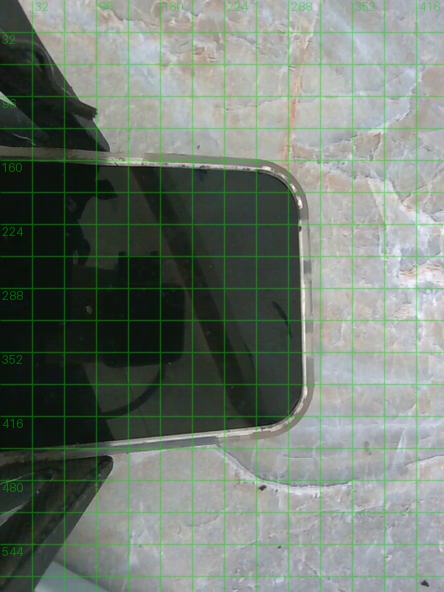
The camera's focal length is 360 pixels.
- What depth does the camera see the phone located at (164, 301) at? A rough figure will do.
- approx. 10 cm
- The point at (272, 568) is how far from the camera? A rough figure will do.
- approx. 11 cm
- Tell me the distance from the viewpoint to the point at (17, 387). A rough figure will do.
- approx. 9 cm
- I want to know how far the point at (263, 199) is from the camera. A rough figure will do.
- approx. 10 cm
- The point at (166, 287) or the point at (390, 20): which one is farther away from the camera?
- the point at (390, 20)
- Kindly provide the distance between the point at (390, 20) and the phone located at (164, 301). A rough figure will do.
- approx. 12 cm
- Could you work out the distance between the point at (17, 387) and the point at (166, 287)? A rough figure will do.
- approx. 4 cm
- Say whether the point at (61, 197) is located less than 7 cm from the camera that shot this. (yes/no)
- no
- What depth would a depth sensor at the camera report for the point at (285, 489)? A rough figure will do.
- approx. 11 cm
